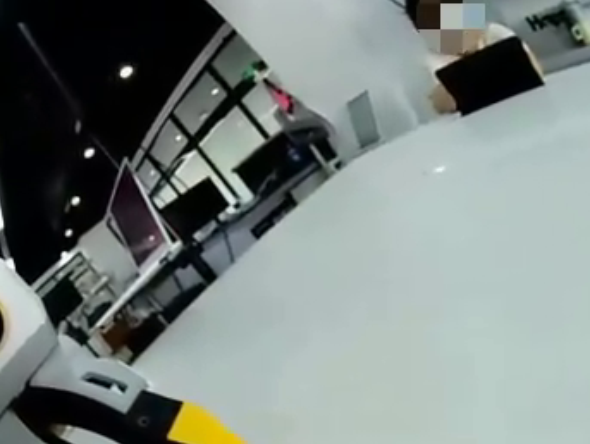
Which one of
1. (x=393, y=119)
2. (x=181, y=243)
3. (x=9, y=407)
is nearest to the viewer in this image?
(x=9, y=407)

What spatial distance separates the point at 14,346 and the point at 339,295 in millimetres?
248

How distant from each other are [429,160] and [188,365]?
47.5cm

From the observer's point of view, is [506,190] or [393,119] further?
[393,119]

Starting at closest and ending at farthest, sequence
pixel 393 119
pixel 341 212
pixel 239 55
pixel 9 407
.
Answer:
pixel 9 407 < pixel 341 212 < pixel 393 119 < pixel 239 55

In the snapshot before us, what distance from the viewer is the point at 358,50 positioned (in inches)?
83.63

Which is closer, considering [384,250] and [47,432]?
[47,432]

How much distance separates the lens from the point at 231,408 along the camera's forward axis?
0.234 m

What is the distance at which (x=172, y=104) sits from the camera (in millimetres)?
3427

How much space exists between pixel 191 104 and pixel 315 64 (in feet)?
6.098

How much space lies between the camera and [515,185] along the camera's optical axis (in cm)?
28.9

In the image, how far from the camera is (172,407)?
0.438 ft

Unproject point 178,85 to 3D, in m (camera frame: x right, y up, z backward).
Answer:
(-1.098, 1.407, -3.295)

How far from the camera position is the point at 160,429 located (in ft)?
0.404

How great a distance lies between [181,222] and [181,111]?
1.829 m

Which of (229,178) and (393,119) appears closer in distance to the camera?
(393,119)

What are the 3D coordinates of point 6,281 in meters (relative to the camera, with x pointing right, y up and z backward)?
(-0.127, -0.017, -0.122)

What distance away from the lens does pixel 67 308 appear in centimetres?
275.5

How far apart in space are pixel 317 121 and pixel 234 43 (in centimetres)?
144.2

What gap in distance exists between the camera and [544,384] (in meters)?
0.107

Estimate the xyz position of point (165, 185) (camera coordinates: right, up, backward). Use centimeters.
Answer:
(-153.7, 50.4, -422.7)

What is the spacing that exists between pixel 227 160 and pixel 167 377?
359.5cm

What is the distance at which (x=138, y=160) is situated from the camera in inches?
158.41
